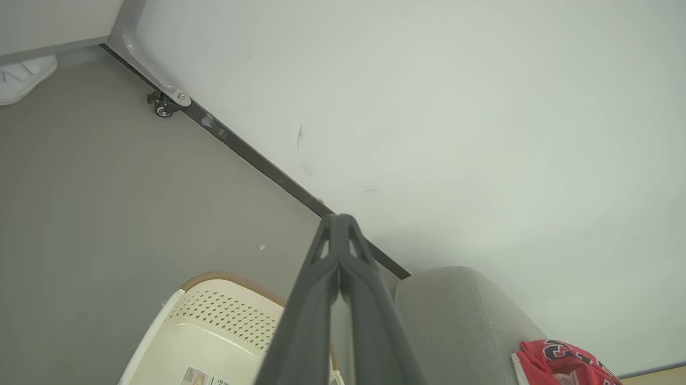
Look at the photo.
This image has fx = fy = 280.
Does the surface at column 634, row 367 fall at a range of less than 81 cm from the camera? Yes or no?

No.

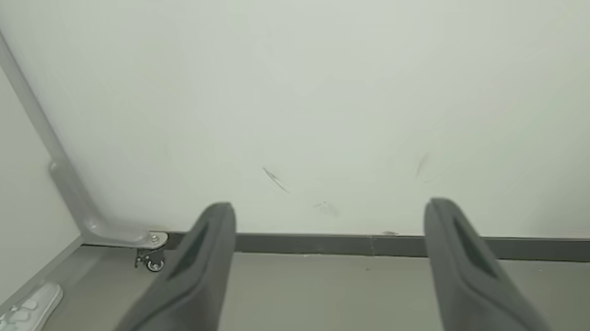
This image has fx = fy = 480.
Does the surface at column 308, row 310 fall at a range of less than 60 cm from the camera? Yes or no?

No.

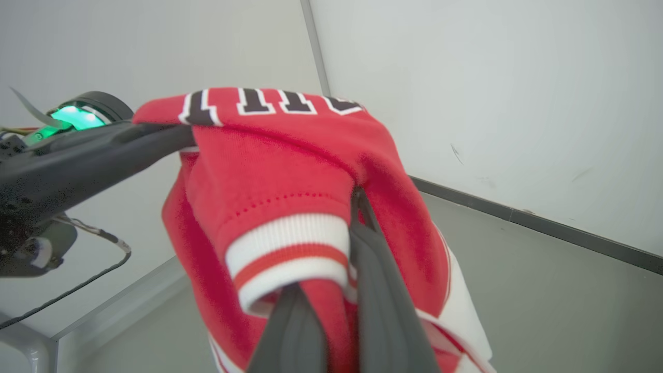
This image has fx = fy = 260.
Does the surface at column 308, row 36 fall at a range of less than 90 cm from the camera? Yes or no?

Yes.

